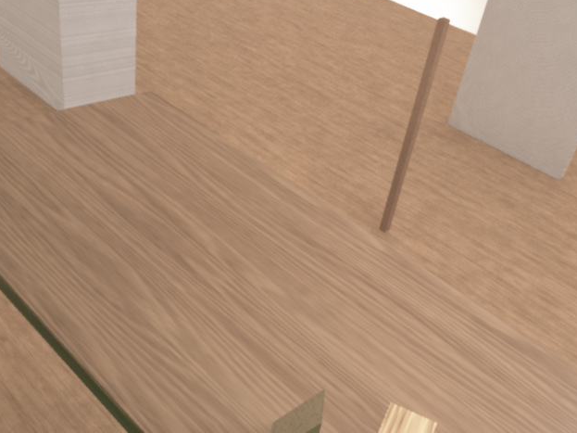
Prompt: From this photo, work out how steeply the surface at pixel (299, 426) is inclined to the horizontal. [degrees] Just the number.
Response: 56

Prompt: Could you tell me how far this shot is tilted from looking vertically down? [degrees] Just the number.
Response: 56

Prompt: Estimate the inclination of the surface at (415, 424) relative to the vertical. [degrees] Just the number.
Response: 90

